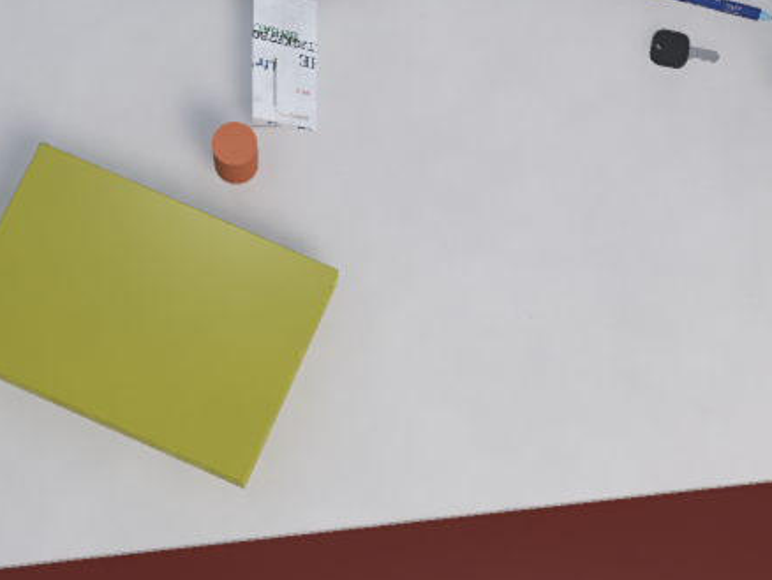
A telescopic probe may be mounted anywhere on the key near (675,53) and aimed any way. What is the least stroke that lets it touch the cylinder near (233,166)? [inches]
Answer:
11.4
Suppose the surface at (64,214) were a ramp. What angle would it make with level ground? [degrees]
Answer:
0
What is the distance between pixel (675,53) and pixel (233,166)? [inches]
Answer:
12.9
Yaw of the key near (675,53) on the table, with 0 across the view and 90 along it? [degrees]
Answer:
11
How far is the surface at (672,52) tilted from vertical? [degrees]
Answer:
90
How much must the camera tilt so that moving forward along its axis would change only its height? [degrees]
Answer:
15
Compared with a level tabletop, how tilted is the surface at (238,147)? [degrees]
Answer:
0
